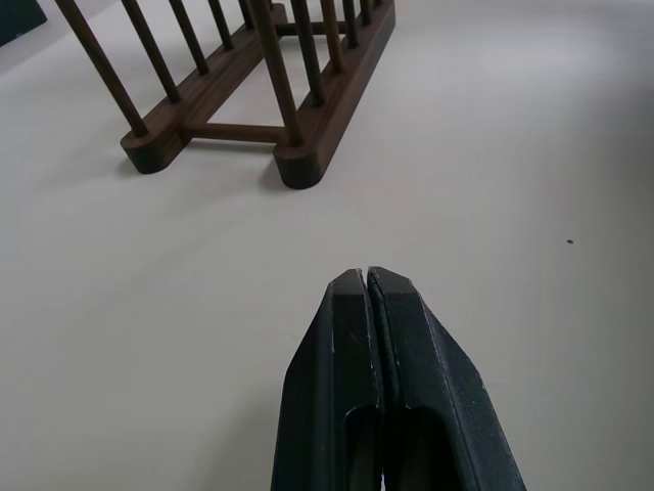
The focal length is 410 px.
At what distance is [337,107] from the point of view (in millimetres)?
223

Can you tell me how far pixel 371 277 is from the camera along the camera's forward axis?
0.291 ft

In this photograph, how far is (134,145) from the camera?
0.754ft

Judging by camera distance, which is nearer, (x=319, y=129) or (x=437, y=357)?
(x=437, y=357)

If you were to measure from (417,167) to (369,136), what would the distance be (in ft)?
0.131

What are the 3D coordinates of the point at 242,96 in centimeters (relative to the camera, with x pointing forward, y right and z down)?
(28.8, -6.1, -10.8)

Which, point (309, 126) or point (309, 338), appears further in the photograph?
point (309, 126)

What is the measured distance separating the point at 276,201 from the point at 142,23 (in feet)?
0.425

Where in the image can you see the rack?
(255, 112)

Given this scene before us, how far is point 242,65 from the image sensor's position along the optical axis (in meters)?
0.302

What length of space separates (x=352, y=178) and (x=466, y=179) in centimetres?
5.6

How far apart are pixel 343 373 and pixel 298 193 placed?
152 millimetres

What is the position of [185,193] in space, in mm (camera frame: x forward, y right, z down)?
(222, -78, -30)

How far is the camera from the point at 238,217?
7.94 inches

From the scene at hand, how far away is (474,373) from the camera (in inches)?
2.59

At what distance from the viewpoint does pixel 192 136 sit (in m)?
0.249

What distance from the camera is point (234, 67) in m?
0.293

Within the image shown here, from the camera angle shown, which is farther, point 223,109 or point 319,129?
point 223,109
